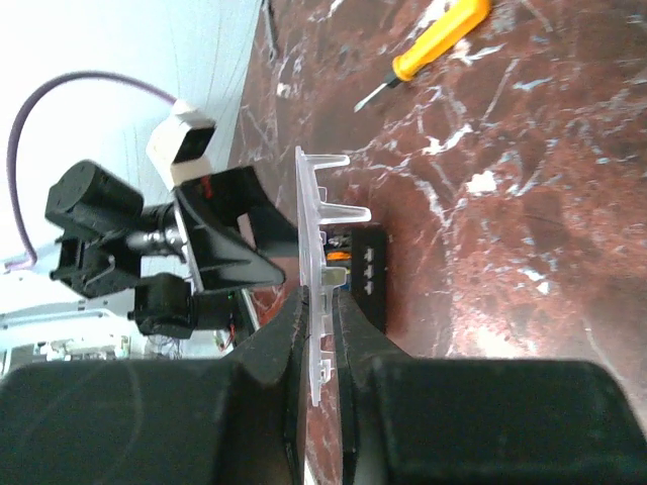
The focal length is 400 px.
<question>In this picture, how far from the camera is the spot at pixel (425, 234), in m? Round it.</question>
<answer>Around 0.27 metres</answer>
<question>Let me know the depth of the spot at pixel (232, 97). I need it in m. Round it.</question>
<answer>Around 0.75 metres</answer>
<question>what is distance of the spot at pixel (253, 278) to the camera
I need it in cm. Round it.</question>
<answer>Around 34 centimetres</answer>
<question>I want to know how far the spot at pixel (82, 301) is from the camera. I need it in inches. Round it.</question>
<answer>Around 20 inches</answer>
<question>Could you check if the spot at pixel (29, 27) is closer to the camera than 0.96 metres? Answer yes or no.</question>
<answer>Yes</answer>
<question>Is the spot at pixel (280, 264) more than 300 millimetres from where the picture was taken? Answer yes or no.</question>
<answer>Yes</answer>
